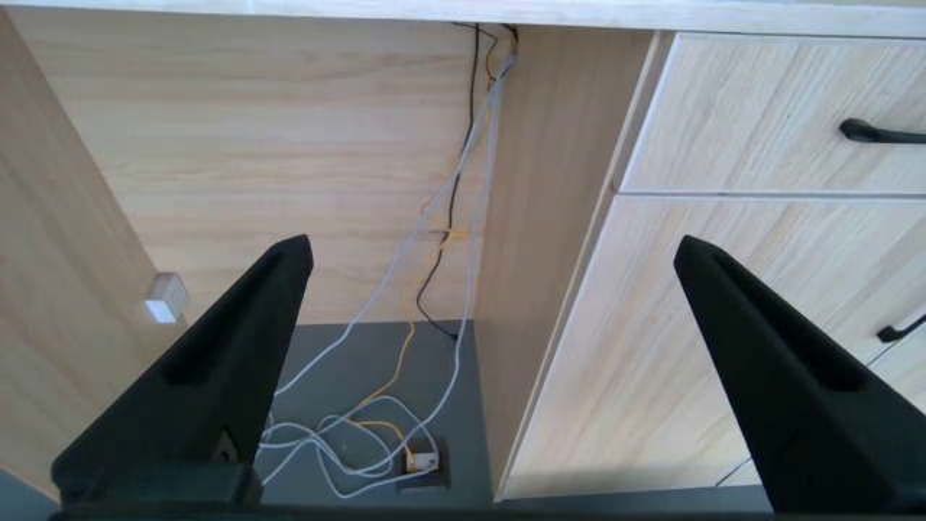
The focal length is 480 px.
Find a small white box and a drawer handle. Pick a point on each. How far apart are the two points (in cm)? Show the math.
Small white box: pixel (167, 297), depth ≈ 103.5 cm
Drawer handle: pixel (883, 133), depth ≈ 35.6 cm
Difference across the image ≈ 96.0 cm
Depth difference = 103.5 - 35.6 = 67.9 cm
Distance = √(difference across the image² + depth difference²) = √(96.0² + 67.9²) = 117.6 cm
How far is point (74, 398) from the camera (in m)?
0.834
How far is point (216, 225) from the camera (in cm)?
100.7
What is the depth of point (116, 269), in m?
0.930
